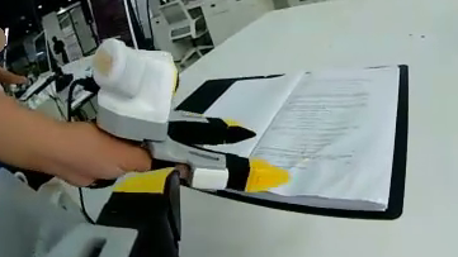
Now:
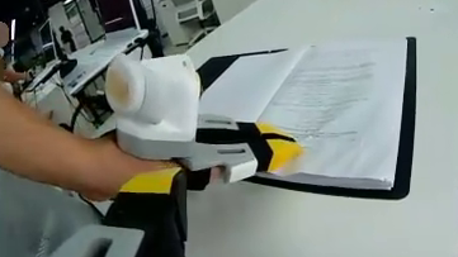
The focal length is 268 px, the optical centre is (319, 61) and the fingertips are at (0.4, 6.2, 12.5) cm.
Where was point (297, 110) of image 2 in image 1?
[293, 134]
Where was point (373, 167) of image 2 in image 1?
[368, 190]
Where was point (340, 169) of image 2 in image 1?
[337, 190]
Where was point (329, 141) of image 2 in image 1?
[325, 163]
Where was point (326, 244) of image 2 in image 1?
out of view
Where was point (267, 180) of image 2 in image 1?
[267, 202]
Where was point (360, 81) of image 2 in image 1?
[355, 109]
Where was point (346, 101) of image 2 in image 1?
[342, 127]
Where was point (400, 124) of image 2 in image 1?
[393, 149]
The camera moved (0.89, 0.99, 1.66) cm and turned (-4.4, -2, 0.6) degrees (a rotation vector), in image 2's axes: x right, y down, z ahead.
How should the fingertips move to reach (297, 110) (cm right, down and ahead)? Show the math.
Match in image 1: (293, 134)
Lens distortion: small
Without the rotation = (293, 134) rotated by (4.4, 2, -0.6) degrees = (303, 112)
Shift in x = 303 - 297 = 6 px, too small to triangulate
Depth by eye ≈ 34.3 cm
Right of the camera ≈ -2.8 cm
Down from the camera ≈ 6.5 cm
Offset = (right, down, depth) - fingertips = (-2.8, 6.5, 34.3) - (0.4, 6.2, 12.5) = (-3.2, 0.3, 21.8) cm
Would the fingertips close on that exact spot? no
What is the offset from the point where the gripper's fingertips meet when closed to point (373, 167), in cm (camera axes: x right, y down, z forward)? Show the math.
Match in image 1: (368, 190)
Lens distortion: too large to triangulate
Depth by eye ≈ 23.0 cm
Right of the camera ≈ 5.0 cm
Down from the camera ≈ 9.9 cm
Offset = (right, down, depth) - fingertips = (5.0, 9.9, 23.0) - (0.4, 6.2, 12.5) = (4.6, 3.7, 10.5) cm
Would the fingertips close on that exact spot? no
